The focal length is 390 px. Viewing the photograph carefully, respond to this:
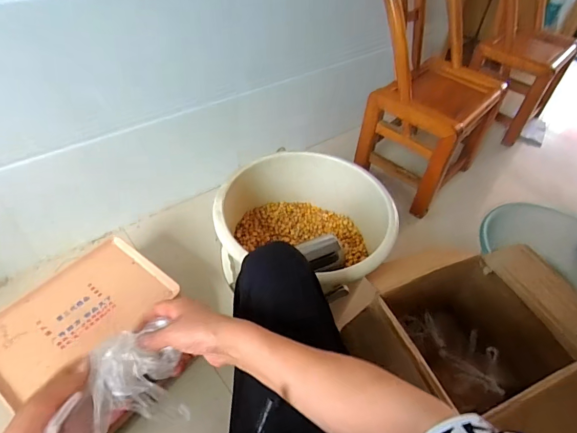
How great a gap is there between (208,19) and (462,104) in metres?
0.71

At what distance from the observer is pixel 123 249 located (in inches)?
34.49

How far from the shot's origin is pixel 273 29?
104.4 cm

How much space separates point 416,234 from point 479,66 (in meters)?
0.70

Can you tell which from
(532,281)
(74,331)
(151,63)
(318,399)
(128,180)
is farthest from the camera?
(128,180)

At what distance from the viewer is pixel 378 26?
1.11 metres

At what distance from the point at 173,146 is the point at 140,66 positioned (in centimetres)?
23.0

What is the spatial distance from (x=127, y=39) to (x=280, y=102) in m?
0.47

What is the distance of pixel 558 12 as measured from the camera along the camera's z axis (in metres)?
1.85

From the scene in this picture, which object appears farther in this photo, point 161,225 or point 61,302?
point 161,225

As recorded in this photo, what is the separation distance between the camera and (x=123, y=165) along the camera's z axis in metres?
0.99

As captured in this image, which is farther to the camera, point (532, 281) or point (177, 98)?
point (177, 98)

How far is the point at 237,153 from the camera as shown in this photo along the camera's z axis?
3.884 feet

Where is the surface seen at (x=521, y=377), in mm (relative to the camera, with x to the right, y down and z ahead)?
(406, 280, 665)

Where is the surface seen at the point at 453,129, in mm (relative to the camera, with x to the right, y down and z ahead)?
(423, -223, 970)

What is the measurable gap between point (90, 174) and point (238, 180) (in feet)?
1.32

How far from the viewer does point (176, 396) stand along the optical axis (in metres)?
0.77

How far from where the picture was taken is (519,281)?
633 millimetres

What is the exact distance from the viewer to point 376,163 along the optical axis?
1178 mm

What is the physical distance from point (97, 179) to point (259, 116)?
1.579ft

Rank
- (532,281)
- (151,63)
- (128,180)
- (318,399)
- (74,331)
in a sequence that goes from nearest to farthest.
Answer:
(318,399) < (532,281) < (74,331) < (151,63) < (128,180)

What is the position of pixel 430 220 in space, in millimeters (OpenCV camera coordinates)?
(435, 12, 1164)
